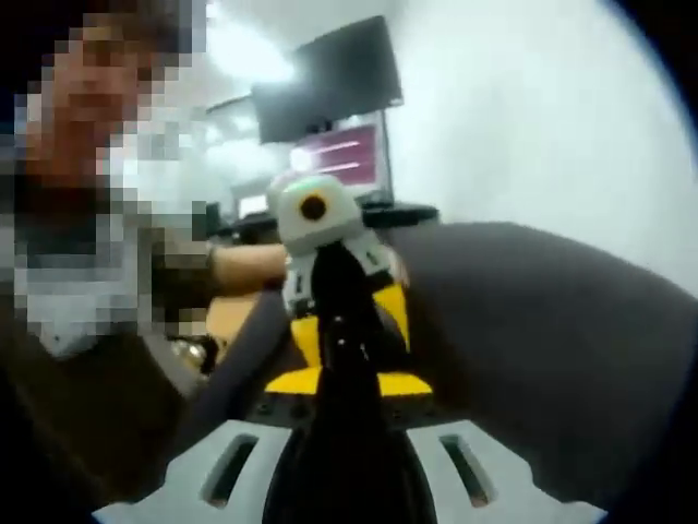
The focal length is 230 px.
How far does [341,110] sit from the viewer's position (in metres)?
0.638

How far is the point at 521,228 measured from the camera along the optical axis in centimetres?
54.3

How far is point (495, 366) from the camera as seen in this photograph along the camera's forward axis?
0.390ft

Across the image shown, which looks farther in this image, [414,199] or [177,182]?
[177,182]

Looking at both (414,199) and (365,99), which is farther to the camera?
(414,199)

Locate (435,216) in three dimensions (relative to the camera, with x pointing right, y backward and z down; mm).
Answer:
(528, -1338, -289)

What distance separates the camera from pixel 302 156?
0.829 m

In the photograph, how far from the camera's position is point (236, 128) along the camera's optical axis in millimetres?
2197

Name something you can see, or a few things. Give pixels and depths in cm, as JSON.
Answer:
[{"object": "dark monitor", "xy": [327, 82], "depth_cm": 60.7}, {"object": "lit screen", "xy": [347, 158], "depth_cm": 72.8}]

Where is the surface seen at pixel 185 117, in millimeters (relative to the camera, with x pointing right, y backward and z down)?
(-2130, -1966, -1896)

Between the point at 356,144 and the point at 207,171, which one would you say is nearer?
the point at 356,144

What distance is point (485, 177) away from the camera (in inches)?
30.23

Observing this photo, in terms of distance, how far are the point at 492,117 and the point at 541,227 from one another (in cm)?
43.4

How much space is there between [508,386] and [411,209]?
134.1 cm

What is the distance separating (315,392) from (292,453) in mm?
33

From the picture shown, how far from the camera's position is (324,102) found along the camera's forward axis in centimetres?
65.3

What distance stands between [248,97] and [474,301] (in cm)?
308.3

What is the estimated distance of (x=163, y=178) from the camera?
6.550ft
